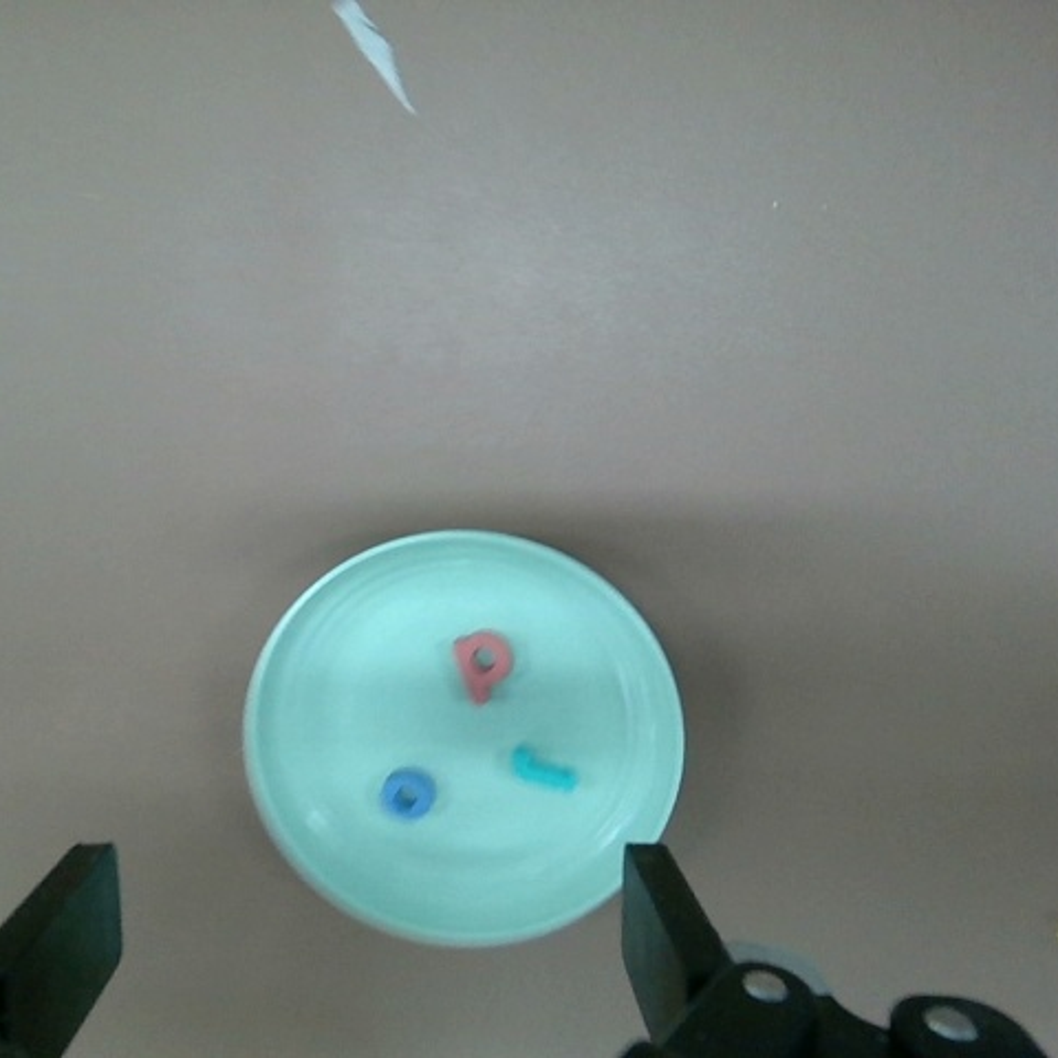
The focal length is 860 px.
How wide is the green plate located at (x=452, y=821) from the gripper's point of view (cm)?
19.6cm.
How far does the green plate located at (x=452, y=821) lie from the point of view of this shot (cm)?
41.5cm.
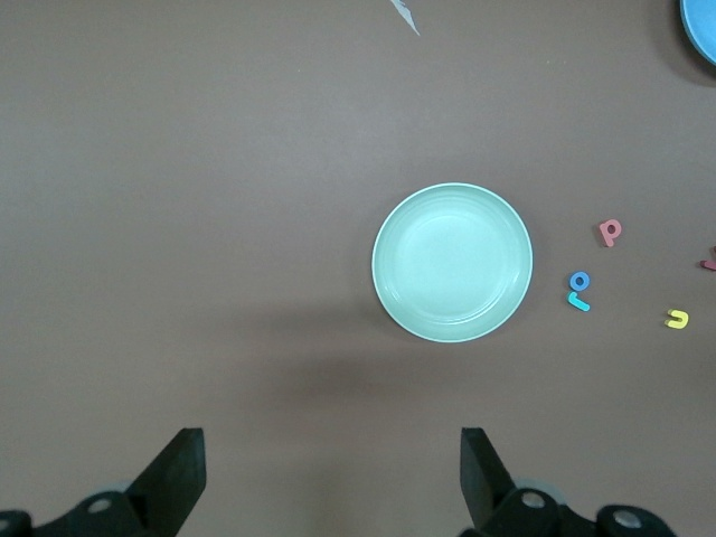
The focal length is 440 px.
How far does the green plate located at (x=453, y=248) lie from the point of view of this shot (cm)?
54.9cm.
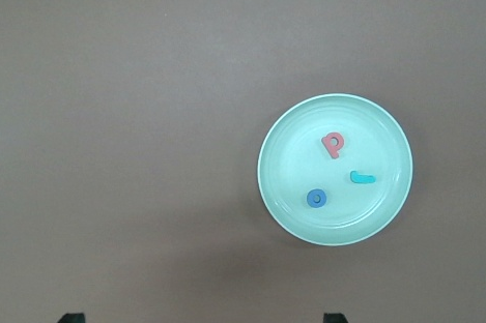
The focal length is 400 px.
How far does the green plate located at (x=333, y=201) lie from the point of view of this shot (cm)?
54.0cm.
